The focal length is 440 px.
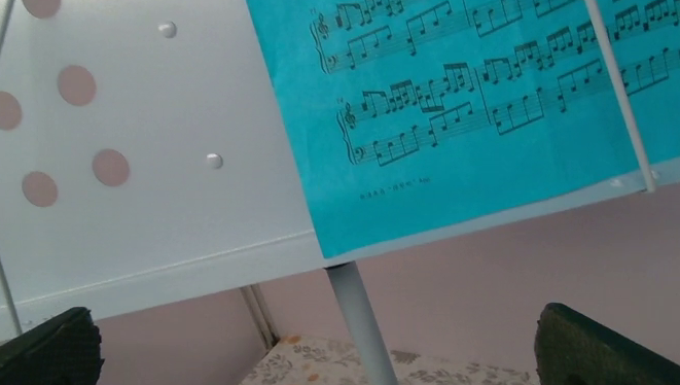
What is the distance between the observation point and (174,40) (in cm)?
19.6

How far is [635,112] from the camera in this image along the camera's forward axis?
0.18 m

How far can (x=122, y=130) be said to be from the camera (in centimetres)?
20.9

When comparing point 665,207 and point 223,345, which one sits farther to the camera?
point 223,345

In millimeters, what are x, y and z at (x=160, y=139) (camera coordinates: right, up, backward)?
(-88, 26, -210)

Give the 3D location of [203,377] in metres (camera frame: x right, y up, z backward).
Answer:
(-0.275, -0.369, -0.876)

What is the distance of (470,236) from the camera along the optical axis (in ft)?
2.14

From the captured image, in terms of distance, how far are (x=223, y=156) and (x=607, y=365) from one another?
0.572 ft

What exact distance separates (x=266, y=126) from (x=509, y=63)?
0.11 meters

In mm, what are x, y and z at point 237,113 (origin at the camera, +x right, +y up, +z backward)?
(-49, 37, -204)

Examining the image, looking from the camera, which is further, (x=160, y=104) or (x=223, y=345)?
(x=223, y=345)

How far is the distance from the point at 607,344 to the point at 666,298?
594 millimetres

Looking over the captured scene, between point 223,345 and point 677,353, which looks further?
point 223,345

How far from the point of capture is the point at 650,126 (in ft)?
0.60

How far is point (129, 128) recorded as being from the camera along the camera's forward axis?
20.9cm

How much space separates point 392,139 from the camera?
18.8 centimetres

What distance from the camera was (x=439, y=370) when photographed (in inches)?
29.81

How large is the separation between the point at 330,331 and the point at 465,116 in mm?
799

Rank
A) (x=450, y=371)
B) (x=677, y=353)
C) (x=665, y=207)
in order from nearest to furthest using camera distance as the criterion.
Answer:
(x=665, y=207)
(x=677, y=353)
(x=450, y=371)

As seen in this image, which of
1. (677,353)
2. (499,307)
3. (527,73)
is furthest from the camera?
(499,307)

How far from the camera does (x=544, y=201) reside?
0.607ft

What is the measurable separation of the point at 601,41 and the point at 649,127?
0.164 ft

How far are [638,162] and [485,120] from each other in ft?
0.18
